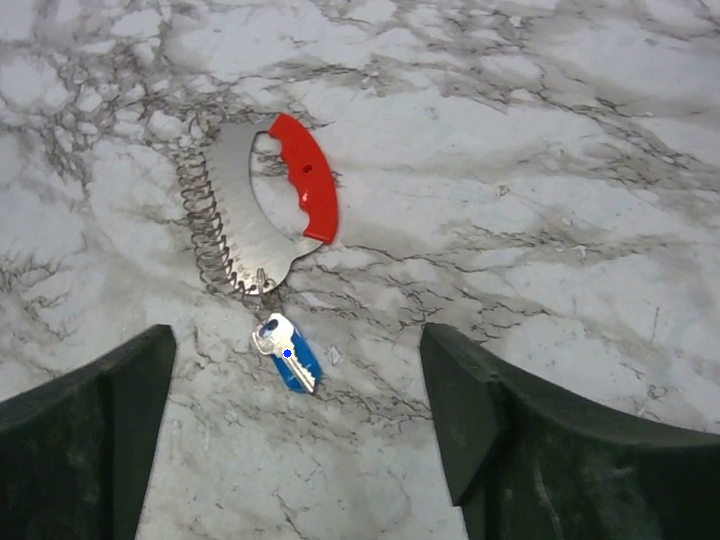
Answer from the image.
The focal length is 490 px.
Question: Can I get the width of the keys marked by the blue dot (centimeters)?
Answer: 2.2

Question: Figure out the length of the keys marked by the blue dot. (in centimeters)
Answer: 4.8

